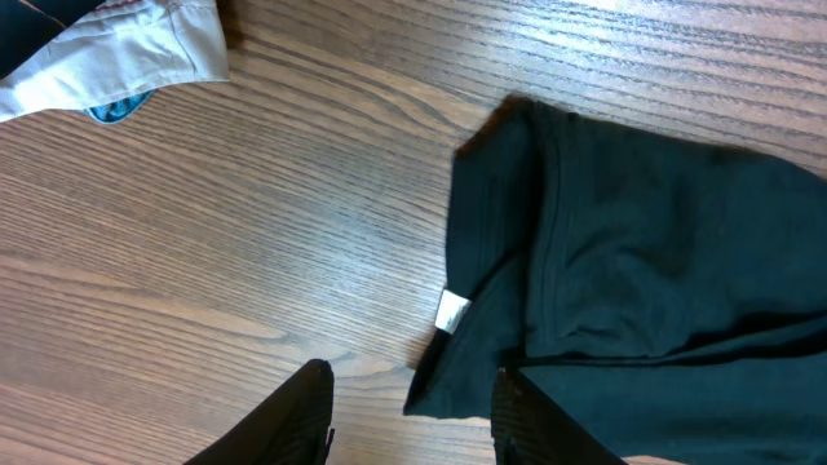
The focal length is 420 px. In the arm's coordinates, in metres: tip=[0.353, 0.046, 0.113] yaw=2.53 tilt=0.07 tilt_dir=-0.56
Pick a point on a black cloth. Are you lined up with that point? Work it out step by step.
Black cloth: at (636, 247)
Going straight down, the gripper lands at: (432, 193)
Gap right in the picture ≈ 0.097 m
Gap up in the picture ≈ -0.020 m
Picture right, in the arm's axes = (cos(yaw), sin(yaw)) = (cos(2.53), sin(2.53)) = (-0.819, 0.574)
Picture up, in the arm's axes = (-sin(yaw), cos(yaw)) = (-0.574, -0.819)
Move = gap right * picture right + gap up * picture up = 0.097 * (-0.819, 0.574) + (-0.020) * (-0.574, -0.819) = (-0.068, 0.072) m
New position = tip + move = (0.353, 0.046) + (-0.068, 0.072) = (0.285, 0.118) m
Length of the move = sqrt((-0.068)^2 + 0.072^2) = 0.099 m
Lined up (within 0.02 m)? 0.099 >= 0.02, so no
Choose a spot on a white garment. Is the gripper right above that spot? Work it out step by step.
White garment: at (142, 45)
Going straight down, the gripper lands at: (432, 193)
Gap right in the picture ≈ -0.103 m
Gap up in the picture ≈ 0.067 m
Picture right, in the arm's axes = (cos(yaw), sin(yaw)) = (cos(2.53), sin(2.53)) = (-0.819, 0.574)
Picture up, in the arm's axes = (-sin(yaw), cos(yaw)) = (-0.574, -0.819)
Move = gap right * picture right + gap up * picture up = -0.103 * (-0.819, 0.574) + 0.067 * (-0.574, -0.819) = (0.046, -0.114) m
New position = tip + move = (0.353, 0.046) + (0.046, -0.114) = (0.399, -0.068) m
Length of the move = sqrt(0.046^2 + (-0.114)^2) = 0.123 m
Lined up (within 0.02 m)? 0.123 >= 0.02, so no
